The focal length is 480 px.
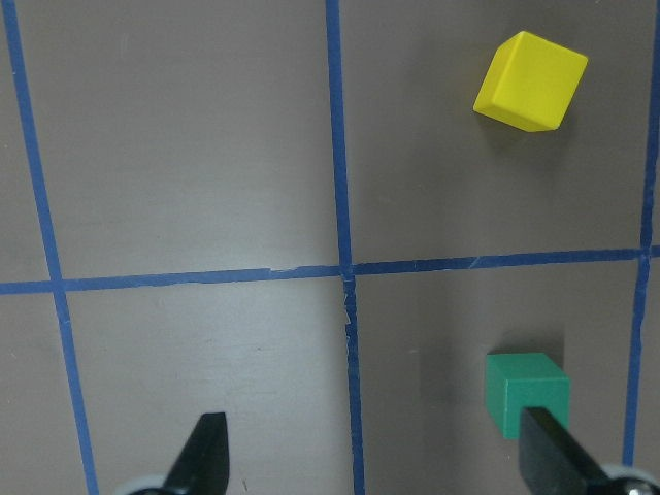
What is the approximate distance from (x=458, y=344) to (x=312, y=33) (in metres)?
0.27

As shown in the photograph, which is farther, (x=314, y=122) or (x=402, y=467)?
(x=402, y=467)

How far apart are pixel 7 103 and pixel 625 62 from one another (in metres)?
0.47

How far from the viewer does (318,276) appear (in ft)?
1.27

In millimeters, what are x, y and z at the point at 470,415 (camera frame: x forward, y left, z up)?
(413, -119, -143)

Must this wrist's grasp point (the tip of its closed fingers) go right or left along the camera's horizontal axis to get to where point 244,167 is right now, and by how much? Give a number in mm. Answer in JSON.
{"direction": "left", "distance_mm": 81}

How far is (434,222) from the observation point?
0.38 metres

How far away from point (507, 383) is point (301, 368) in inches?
6.45

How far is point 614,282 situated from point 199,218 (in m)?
0.34

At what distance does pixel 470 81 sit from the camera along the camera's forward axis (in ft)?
1.18

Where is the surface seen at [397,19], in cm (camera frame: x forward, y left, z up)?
(35.1, -4.7, 16.9)

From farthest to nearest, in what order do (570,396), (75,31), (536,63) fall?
(570,396) > (75,31) > (536,63)

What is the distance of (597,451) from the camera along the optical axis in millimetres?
420

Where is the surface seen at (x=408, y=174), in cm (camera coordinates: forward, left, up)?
(37.3, -5.9, 5.8)

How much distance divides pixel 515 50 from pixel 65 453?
482mm

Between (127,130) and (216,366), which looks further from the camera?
(216,366)

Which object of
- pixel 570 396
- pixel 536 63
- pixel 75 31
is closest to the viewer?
pixel 536 63

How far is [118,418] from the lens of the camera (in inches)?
16.26

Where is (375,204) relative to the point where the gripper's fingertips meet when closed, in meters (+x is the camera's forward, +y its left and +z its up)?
(0.217, -0.022, 0.093)

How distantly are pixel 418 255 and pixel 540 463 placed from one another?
0.858 feet

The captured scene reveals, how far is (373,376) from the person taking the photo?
0.41 meters

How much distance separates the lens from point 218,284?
39.0 centimetres

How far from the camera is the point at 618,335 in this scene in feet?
1.31

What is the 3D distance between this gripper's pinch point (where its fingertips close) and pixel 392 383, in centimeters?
25.6

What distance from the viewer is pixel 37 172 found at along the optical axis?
0.37 metres

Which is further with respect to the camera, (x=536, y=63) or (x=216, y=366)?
(x=216, y=366)

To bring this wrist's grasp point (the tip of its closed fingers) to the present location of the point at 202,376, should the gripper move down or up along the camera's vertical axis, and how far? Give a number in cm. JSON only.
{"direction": "down", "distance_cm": 5.1}
